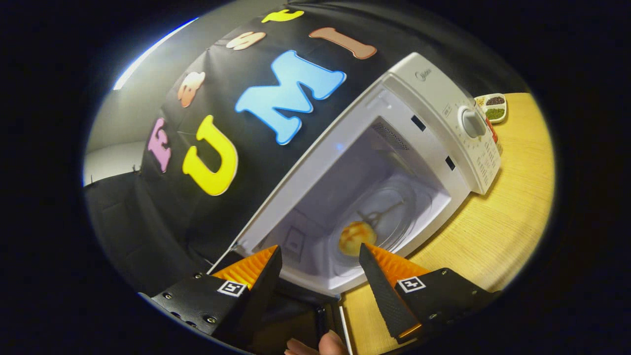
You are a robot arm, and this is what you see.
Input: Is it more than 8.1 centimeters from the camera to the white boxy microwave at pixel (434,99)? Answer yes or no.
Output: yes
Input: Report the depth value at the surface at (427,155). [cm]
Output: Its depth is about 16.6 centimeters.
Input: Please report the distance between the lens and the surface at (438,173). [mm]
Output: About 173 millimeters from the camera.
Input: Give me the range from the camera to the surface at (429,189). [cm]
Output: It's 23.0 centimeters away.
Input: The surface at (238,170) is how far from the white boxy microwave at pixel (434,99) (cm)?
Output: Best guess: 60.8 centimeters.
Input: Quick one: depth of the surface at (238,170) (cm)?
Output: I'd say 54.7 centimeters.
